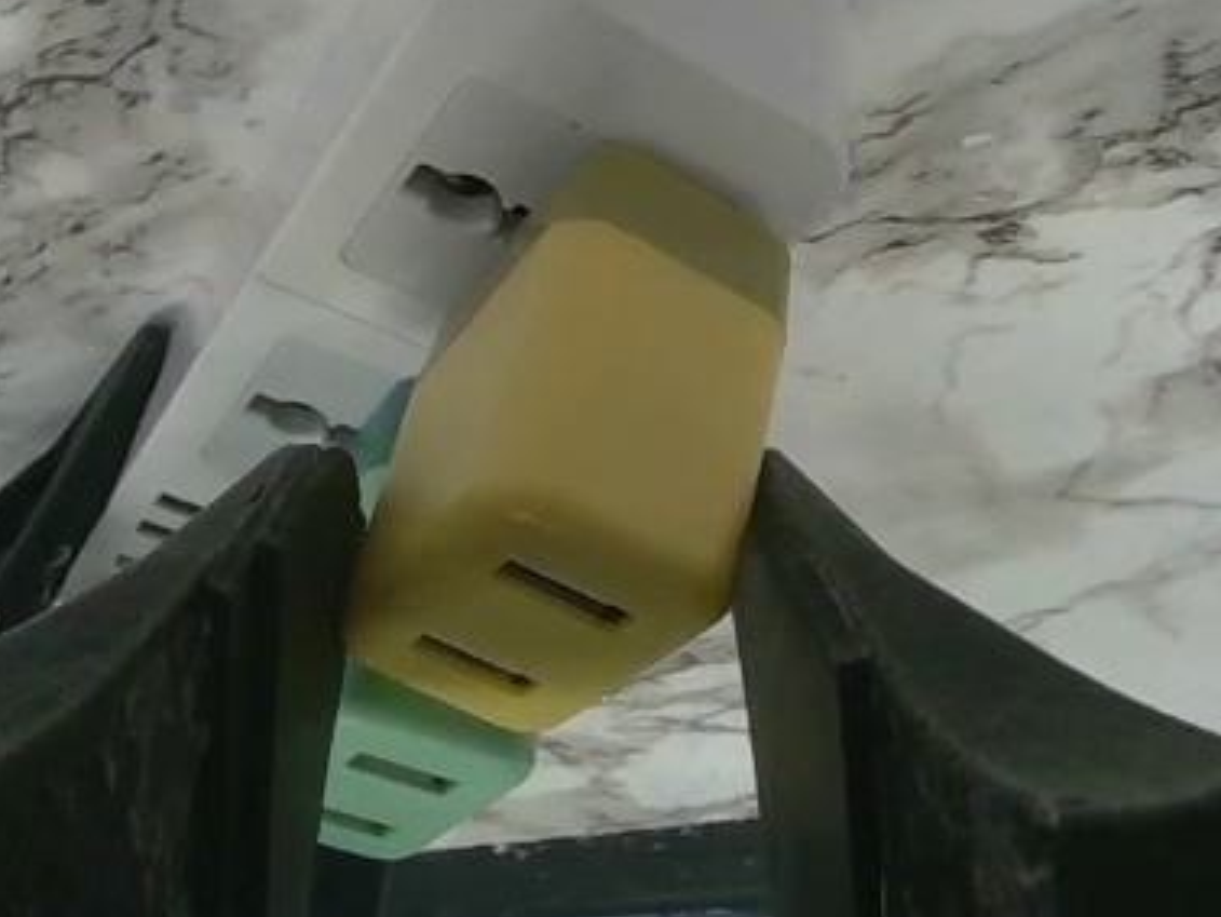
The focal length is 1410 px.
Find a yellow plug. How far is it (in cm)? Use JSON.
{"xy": [561, 513], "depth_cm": 12.3}
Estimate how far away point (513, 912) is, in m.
0.43
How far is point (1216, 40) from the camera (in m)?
0.17
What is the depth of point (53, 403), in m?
0.24
